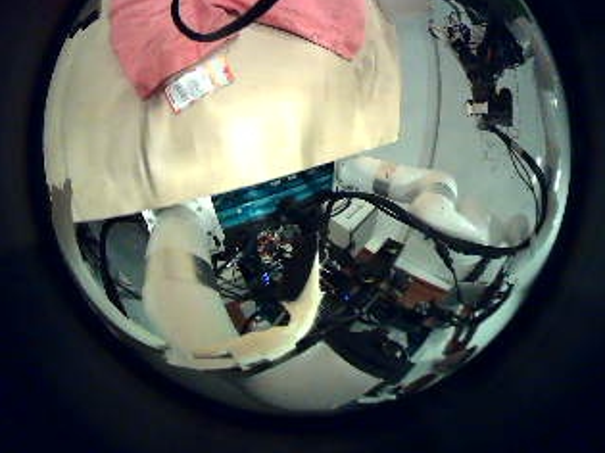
Q1. Estimate the distance between the camera and pixel (x=193, y=83). (in centimetres)
A1. 8.9cm

Q2. Estimate how far pixel (x=381, y=167) lies from pixel (x=277, y=50) in the physical scene. (in centimetres)
A2. 34.5cm

Q3. Pixel (x=277, y=50) closer than pixel (x=404, y=131)? Answer yes or no.
A3. yes

Q4. What's the depth of pixel (x=246, y=133) in this frame in centimetres?
A4. 17.3cm

